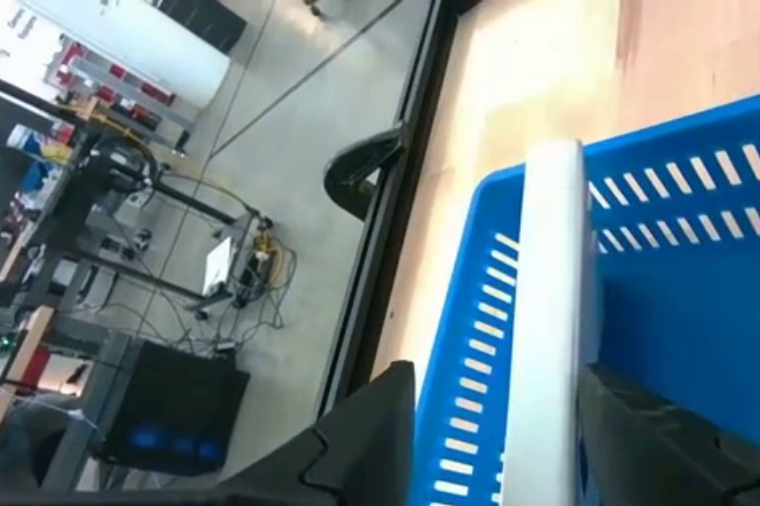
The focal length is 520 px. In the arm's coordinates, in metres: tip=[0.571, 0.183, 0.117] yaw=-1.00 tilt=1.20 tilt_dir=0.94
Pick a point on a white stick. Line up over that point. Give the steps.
White stick: pixel (551, 338)
Going straight down, the gripper lands at: (521, 398)
Error right in the image ≈ 0.010 m
Error up in the image ≈ 0.012 m
Image right, in the arm's axes = (cos(yaw), sin(yaw)) = (cos(-1.00), sin(-1.00)) = (0.540, -0.841)
Image up, in the arm's axes = (-sin(yaw), cos(yaw)) = (0.841, 0.540)
Move = error right × image right + error up × image up = 0.010 × (0.540, -0.841) + 0.012 × (0.841, 0.540) = (0.015, -0.002) m
Goal = tip + move = (0.571, 0.183) + (0.015, -0.002) = (0.586, 0.181) m
Length of the move = √(0.015² + (-0.002)²) = 0.015 m
Already lined up (within 0.02 m)? 0.015 < 0.02, so yes
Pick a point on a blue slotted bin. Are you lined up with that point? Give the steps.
Blue slotted bin: pixel (704, 306)
Going straight down, the gripper lands at: (521, 398)
Error right in the image ≈ 0.027 m
Error up in the image ≈ 0.054 m
Image right, in the arm's axes = (cos(yaw), sin(yaw)) = (cos(-1.00), sin(-1.00)) = (0.540, -0.841)
Image up, in the arm's axes = (-sin(yaw), cos(yaw)) = (0.841, 0.540)
Move = error right × image right + error up × image up = 0.027 × (0.540, -0.841) + 0.054 × (0.841, 0.540) = (0.060, 0.006) m
Goal = tip + move = (0.571, 0.183) + (0.060, 0.006) = (0.631, 0.189) m
Length of the move = √(0.060² + 0.006²) = 0.060 m
Lined up (within 0.02 m)? 0.060 ≥ 0.02, so no
